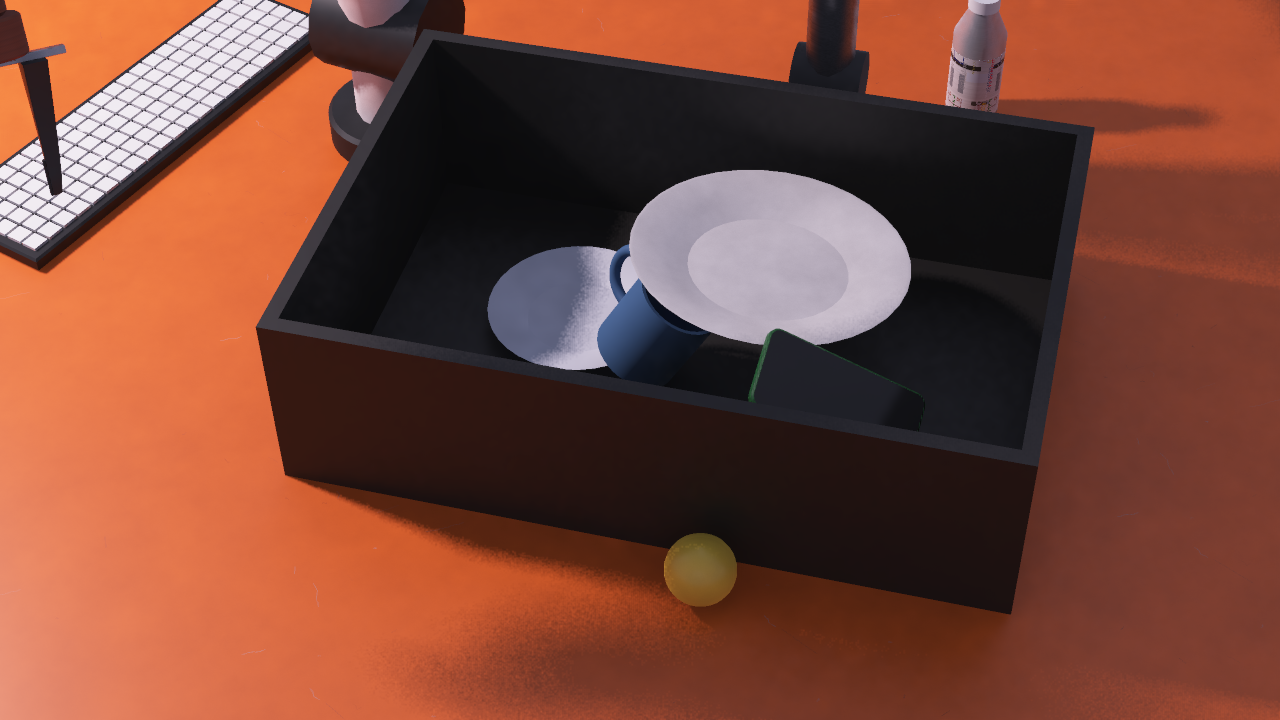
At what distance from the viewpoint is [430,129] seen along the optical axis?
188.9cm

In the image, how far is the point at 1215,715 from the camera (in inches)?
60.16

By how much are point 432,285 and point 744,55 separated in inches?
17.89

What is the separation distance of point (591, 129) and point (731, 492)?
1.458 ft

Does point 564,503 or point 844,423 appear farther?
point 564,503

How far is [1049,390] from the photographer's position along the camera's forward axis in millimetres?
1531

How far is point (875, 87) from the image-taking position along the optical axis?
207.2cm

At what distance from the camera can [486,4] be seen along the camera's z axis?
2.182 m

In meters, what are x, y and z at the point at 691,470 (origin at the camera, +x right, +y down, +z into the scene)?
(0.039, 0.084, 1.576)

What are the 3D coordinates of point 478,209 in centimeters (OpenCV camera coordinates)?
(-15.2, -14.1, 194.1)

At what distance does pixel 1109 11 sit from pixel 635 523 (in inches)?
34.35

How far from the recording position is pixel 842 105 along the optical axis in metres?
1.787

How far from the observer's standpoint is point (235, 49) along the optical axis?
210.2cm

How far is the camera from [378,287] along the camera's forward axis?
182.1cm

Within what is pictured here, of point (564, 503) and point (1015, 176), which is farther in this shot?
point (1015, 176)

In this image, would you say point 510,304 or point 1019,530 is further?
point 510,304

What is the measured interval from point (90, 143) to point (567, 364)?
0.562 meters
